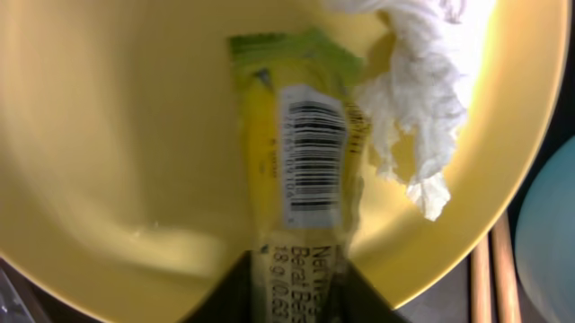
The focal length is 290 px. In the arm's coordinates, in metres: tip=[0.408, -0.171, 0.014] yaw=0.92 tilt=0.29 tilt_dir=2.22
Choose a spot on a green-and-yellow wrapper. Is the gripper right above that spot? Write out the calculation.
Green-and-yellow wrapper: at (301, 170)
Spot straight below the gripper: (286, 265)
Gap right in the image ≈ 0.001 m
Gap up in the image ≈ 0.036 m
Image right, in the arm's axes = (cos(yaw), sin(yaw)) = (cos(0.92), sin(0.92)) = (0.606, 0.796)
Image up, in the arm's axes = (-sin(yaw), cos(yaw)) = (-0.796, 0.606)
Move = gap right * image right + gap up * image up = 0.001 * (0.606, 0.796) + 0.036 * (-0.796, 0.606) = (-0.028, 0.023) m
Target = tip + move = (0.408, -0.171) + (-0.028, 0.023) = (0.380, -0.148) m
Distance to move = sqrt((-0.028)^2 + 0.023^2) = 0.036 m
Lined up (within 0.02 m)? 0.036 >= 0.02, so no
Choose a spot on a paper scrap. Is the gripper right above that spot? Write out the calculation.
Paper scrap: at (414, 108)
Spot straight below the gripper: (286, 265)
Gap right in the image ≈ 0.036 m
Gap up in the image ≈ 0.051 m
Image right, in the arm's axes = (cos(yaw), sin(yaw)) = (cos(0.92), sin(0.92)) = (0.606, 0.796)
Image up, in the arm's axes = (-sin(yaw), cos(yaw)) = (-0.796, 0.606)
Move = gap right * image right + gap up * image up = 0.036 * (0.606, 0.796) + 0.051 * (-0.796, 0.606) = (-0.019, 0.060) m
Target = tip + move = (0.408, -0.171) + (-0.019, 0.060) = (0.389, -0.111) m
Distance to move = sqrt((-0.019)^2 + 0.060^2) = 0.063 m
Lined up (within 0.02 m)? 0.063 >= 0.02, so no
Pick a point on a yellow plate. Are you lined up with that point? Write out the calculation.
Yellow plate: at (117, 135)
Spot straight below the gripper: (286, 265)
Gap right in the image ≈ -0.057 m
Gap up in the image ≈ 0.041 m
Image right, in the arm's axes = (cos(yaw), sin(yaw)) = (cos(0.92), sin(0.92)) = (0.606, 0.796)
Image up, in the arm's axes = (-sin(yaw), cos(yaw)) = (-0.796, 0.606)
Move = gap right * image right + gap up * image up = -0.057 * (0.606, 0.796) + 0.041 * (-0.796, 0.606) = (-0.067, -0.021) m
Target = tip + move = (0.408, -0.171) + (-0.067, -0.021) = (0.341, -0.192) m
Distance to move = sqrt((-0.067)^2 + (-0.021)^2) = 0.070 m
Lined up (within 0.02 m)? 0.070 >= 0.02, so no
